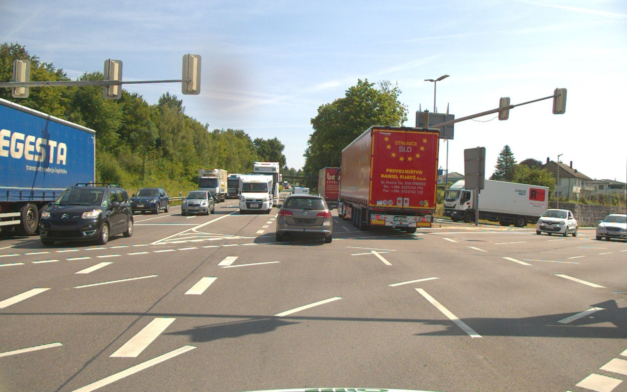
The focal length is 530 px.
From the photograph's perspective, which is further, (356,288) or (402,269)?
(402,269)

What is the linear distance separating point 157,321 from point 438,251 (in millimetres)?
10324

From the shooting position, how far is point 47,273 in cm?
962

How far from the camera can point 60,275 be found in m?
9.44

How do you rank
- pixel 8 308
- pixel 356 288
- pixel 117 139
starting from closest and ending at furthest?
pixel 8 308 → pixel 356 288 → pixel 117 139

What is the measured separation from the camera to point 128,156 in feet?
235

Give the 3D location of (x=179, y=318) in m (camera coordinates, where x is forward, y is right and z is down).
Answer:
(6.35, -1.67, 1.44)

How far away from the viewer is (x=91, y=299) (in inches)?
293

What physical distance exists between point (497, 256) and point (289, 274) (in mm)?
7155

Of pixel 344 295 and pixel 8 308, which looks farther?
pixel 344 295

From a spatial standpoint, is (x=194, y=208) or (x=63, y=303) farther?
(x=194, y=208)

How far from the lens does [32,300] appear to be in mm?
7297

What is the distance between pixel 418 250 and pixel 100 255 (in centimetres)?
837

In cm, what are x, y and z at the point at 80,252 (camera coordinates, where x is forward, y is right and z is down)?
(1301, -587, 140)

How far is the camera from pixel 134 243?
15165mm

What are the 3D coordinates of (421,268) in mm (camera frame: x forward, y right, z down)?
(11349, 2203, 1539)

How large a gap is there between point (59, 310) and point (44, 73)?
6379 cm

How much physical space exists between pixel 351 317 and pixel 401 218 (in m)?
13.5

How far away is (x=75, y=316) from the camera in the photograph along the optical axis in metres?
6.40

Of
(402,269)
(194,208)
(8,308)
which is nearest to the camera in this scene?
(8,308)

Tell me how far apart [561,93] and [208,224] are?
16.2 m

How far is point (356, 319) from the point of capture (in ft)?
21.2

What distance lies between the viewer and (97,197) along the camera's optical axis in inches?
695
